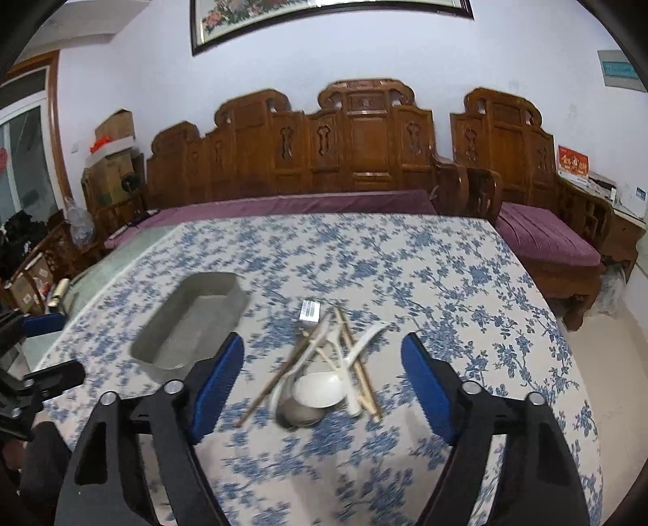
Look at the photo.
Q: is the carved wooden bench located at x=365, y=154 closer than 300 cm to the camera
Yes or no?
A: Yes.
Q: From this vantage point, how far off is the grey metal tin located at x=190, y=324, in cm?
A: 38.3 cm.
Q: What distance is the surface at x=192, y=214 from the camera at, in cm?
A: 135.0 cm.
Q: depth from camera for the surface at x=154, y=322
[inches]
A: 13.0 in.
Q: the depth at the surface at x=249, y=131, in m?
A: 1.304 m.
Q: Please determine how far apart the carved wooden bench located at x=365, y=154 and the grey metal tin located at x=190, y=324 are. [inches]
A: 46.5 in.
